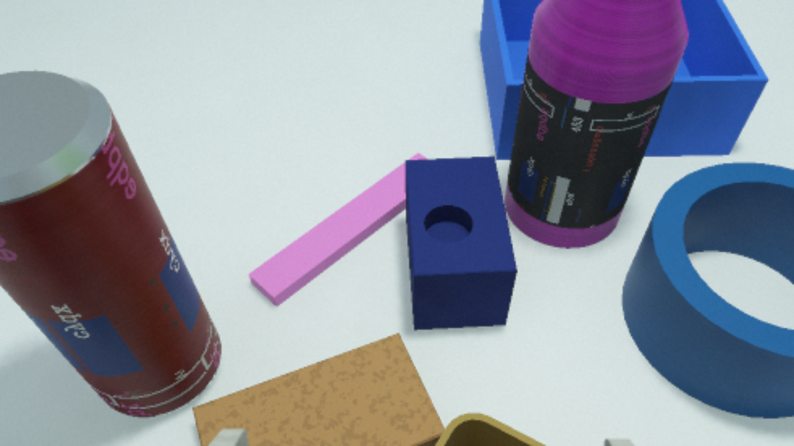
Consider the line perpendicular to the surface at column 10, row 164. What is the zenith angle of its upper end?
0°.
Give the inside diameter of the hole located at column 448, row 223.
2.1 cm.
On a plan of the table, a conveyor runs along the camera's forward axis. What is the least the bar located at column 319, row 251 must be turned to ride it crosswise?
45°.
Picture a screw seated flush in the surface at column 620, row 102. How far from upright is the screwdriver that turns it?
89°.
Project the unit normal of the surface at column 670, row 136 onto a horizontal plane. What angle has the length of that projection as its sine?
90°.
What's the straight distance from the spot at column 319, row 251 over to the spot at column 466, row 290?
8.0 cm.
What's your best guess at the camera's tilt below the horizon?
49°.
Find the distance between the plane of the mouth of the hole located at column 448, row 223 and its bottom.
1.1 cm.
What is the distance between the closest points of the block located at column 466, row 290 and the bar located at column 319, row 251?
0.5 cm.
